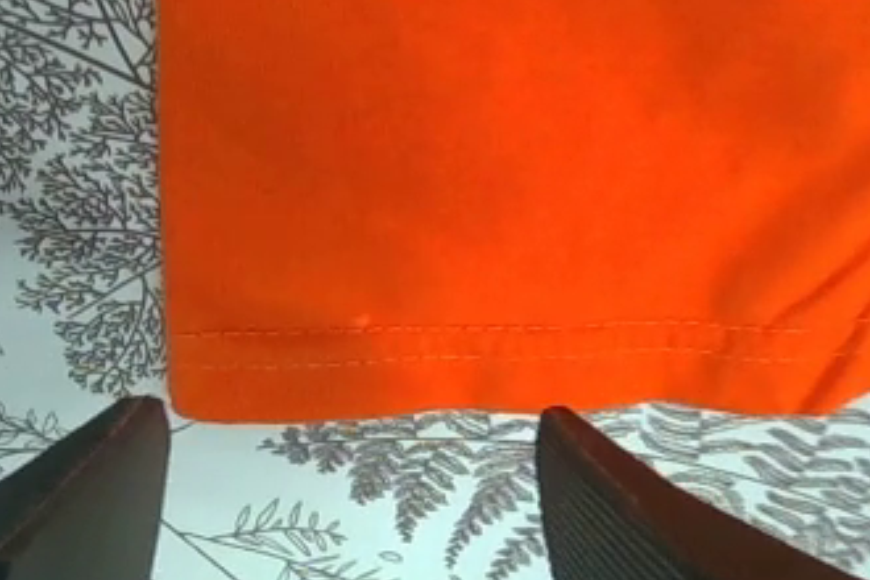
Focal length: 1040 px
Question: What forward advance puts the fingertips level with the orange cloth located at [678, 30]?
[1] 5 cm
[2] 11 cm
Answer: 1

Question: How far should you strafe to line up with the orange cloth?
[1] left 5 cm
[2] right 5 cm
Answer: 2

